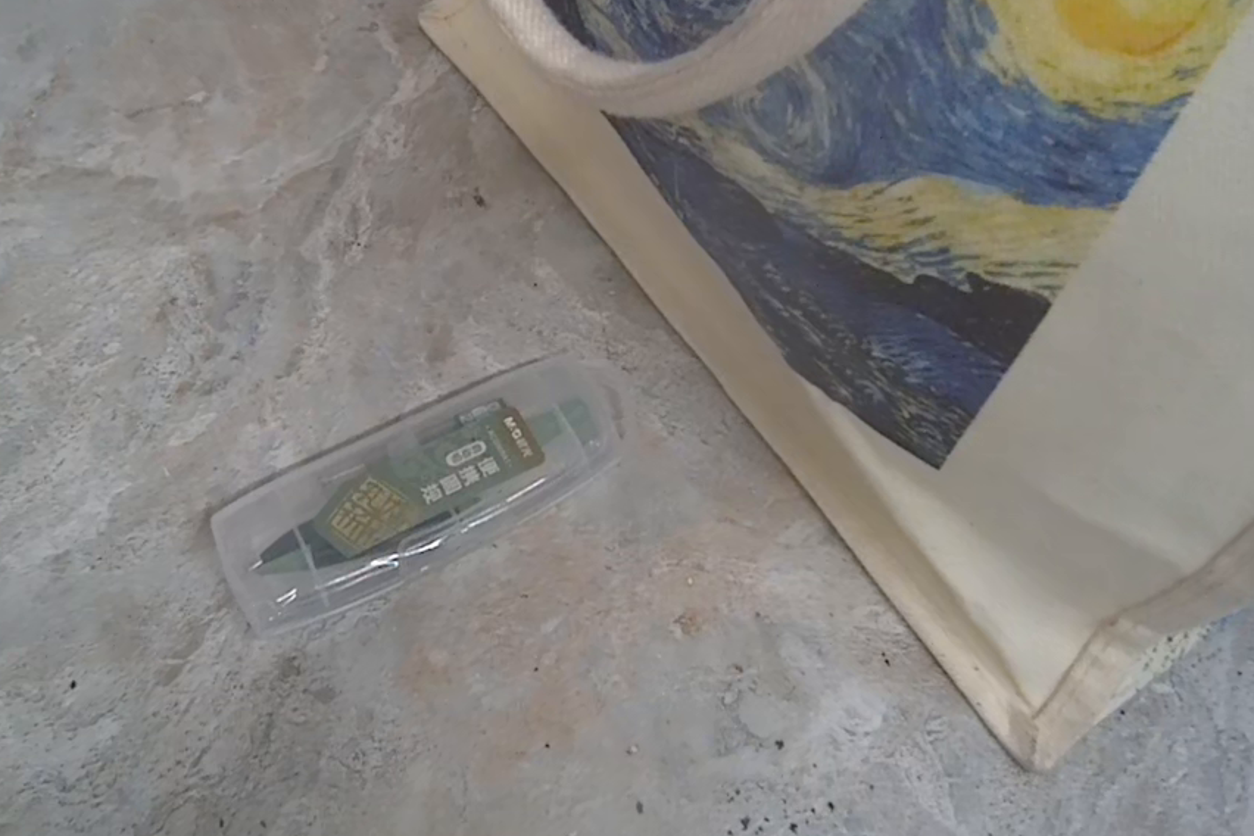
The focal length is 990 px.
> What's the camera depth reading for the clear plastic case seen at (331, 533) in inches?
11.2 inches
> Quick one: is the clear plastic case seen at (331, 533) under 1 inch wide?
No
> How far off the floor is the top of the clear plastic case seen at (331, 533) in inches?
0.7 inches
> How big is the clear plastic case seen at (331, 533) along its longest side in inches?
5.2 inches
